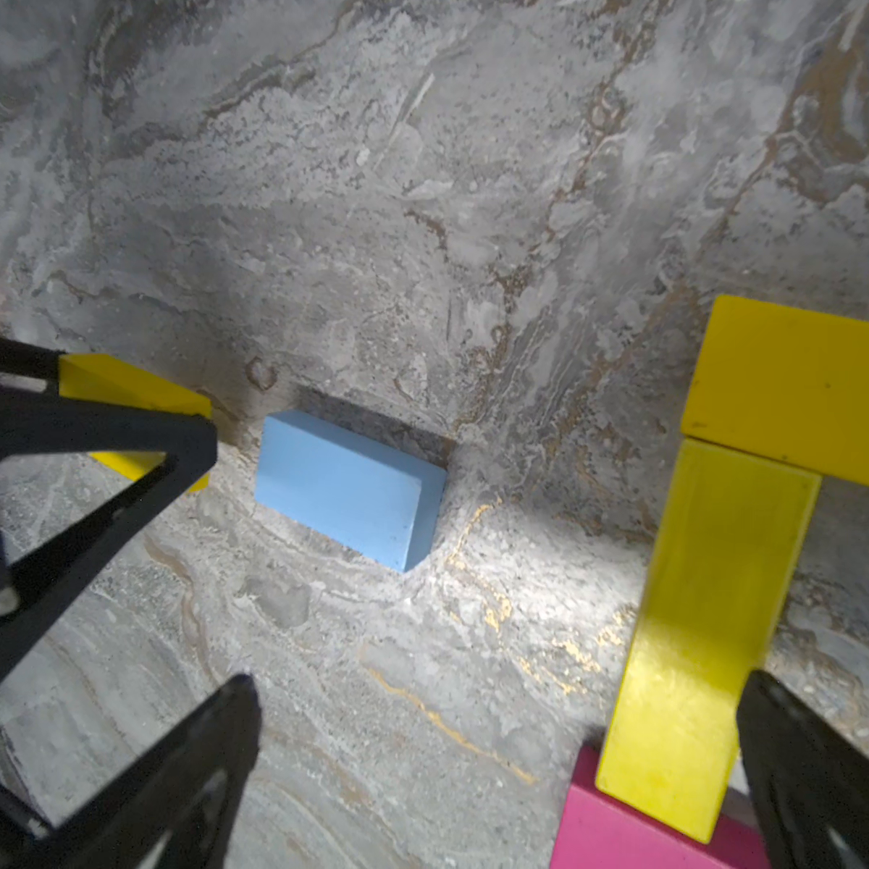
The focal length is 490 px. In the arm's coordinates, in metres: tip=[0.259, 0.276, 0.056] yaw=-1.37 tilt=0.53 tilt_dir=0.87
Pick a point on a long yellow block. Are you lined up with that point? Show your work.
Long yellow block: at (707, 631)
Where the gripper would land: (566, 602)
Gap right in the image ≈ 0.038 m
Gap up in the image ≈ 0.005 m (measured parallel to the ground, though from here the point appears below the landing spot)
Image right, in the arm's axes = (cos(yaw), sin(yaw)) = (cos(-1.37), sin(-1.37)) = (0.199, -0.980)
Image up, in the arm's axes = (-sin(yaw), cos(yaw)) = (0.980, 0.199)
Move = gap right × image right + gap up × image up = 0.038 × (0.199, -0.980) + 0.005 × (0.980, 0.199) = (0.012, -0.036) m
Goal = tip + move = (0.259, 0.276) + (0.012, -0.036) = (0.271, 0.240) m
Distance to move = √(0.012² + (-0.036)²) = 0.038 m
Lined up (within 0.02 m)? 0.038 ≥ 0.02, so no
